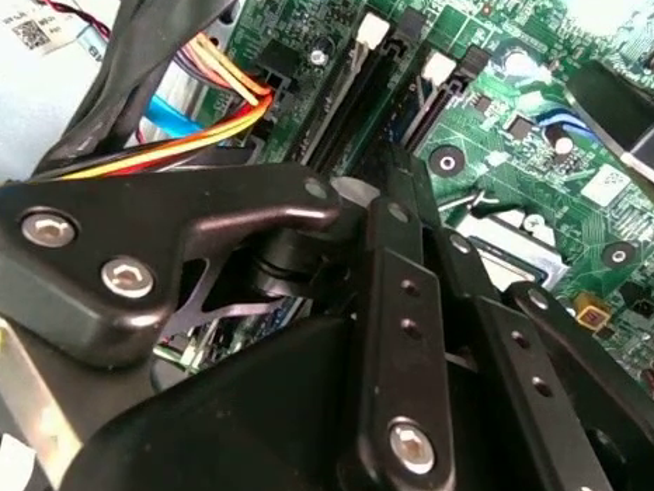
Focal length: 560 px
Query: What depth would a depth sensor at the camera report for the spot at (x=397, y=91)?
Result: 16.7 cm
Query: The spot at (x=388, y=34) and the spot at (x=592, y=425): which is further from the camera?
Result: The spot at (x=388, y=34)
Query: What distance is the spot at (x=338, y=128) from the camera at?
Result: 17.3 cm
Query: The spot at (x=552, y=428) closer than 12 cm to the lens? (Y/N)
Result: Y
Query: What's the distance between the spot at (x=388, y=34) and the spot at (x=592, y=425)?
Result: 10.6 cm
Query: How far away from the viewer does the spot at (x=82, y=79) sit?
Result: 19.7 cm
